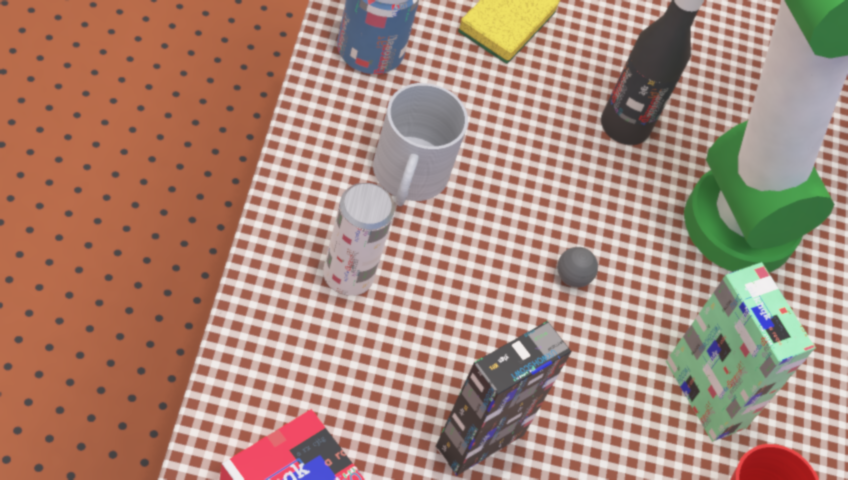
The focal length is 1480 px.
1. Compute the norm of the vector from the can at (358,238) to the box at (739,351). I need it in m. No need to be exact. Number only.
0.4
2. Could you tell me the width of the box at (739,351) (m)? No need to be exact. Number only.
0.1
3. Please identify which of the sponge at (506,24) and the can is nearest the camera.
can
4. Is the ball's width under 0.03 m? Reply YES or NO.
NO
